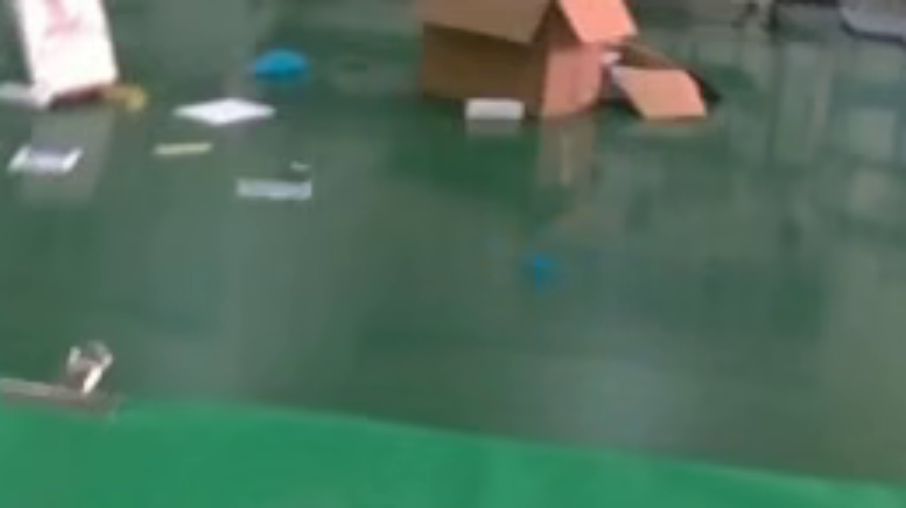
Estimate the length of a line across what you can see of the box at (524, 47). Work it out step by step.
True size ≈ 59.9 cm
Opposite edges: (420, 36), (604, 57)
Apparent size = sqrt((604 - 420)^2 + (57 - 36)^2) = 185 px
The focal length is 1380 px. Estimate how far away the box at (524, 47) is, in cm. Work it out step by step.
Depth = focal length * true size / apparent size = 1380 * 59.9 / 185 = 446.8 cm
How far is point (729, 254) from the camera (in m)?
3.434
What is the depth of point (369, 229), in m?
3.418
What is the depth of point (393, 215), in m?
3.513
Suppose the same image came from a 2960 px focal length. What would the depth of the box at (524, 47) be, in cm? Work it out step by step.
Depth = focal length * true size / apparent size = 2960 * 59.9 / 185 = 958.4 cm
